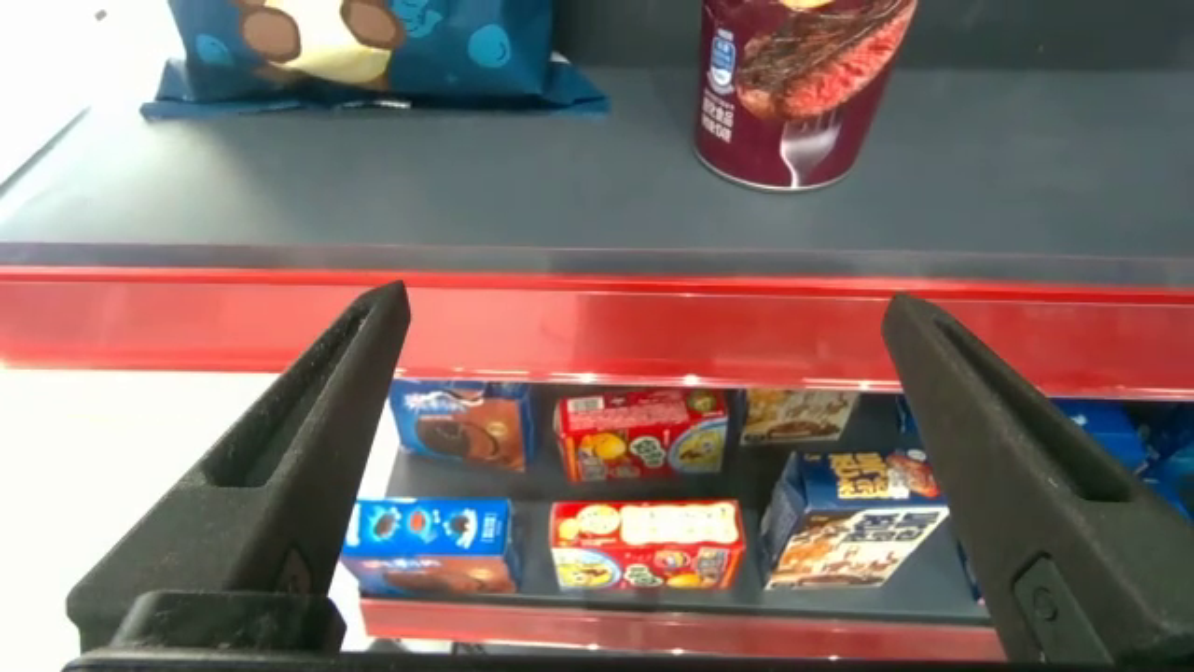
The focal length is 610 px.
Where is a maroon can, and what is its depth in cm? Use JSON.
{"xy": [797, 55], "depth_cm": 19.7}
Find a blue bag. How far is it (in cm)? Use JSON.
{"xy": [284, 55], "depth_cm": 24.1}
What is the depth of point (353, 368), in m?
0.102
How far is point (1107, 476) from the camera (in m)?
0.081
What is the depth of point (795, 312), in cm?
21.3
